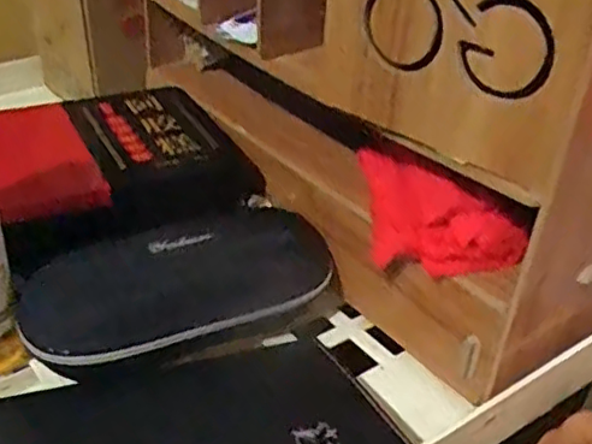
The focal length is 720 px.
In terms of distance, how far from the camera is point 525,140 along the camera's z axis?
294mm

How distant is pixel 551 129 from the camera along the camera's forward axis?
28.1cm

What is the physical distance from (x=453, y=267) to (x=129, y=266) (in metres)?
0.155

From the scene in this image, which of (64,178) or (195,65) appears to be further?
(195,65)

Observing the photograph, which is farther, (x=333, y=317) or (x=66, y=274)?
(x=333, y=317)

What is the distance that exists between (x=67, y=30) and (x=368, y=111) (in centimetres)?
36.2

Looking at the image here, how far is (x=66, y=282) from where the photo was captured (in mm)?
345

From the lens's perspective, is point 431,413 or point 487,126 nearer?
point 487,126

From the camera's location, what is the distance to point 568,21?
10.49 inches

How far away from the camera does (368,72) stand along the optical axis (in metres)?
0.336

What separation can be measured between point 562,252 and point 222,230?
0.159m

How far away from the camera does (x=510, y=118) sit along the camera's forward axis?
29.7cm

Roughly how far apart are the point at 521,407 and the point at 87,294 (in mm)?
214

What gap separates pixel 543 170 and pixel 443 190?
68mm

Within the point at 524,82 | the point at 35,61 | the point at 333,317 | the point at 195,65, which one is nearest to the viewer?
the point at 524,82

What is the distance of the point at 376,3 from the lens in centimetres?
31.9

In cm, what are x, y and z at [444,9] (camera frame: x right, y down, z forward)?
(5.8, -8.4, 29.7)

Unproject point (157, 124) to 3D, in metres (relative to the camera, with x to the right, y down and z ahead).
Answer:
(-0.083, -0.058, 0.432)

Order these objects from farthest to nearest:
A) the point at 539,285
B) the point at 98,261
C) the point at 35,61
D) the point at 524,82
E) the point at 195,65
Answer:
1. the point at 35,61
2. the point at 195,65
3. the point at 98,261
4. the point at 539,285
5. the point at 524,82

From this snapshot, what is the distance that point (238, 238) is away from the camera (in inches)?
14.59

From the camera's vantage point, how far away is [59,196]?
0.368 m

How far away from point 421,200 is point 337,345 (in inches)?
3.74

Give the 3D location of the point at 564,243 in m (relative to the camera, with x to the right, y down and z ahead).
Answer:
(0.113, 0.010, 0.317)
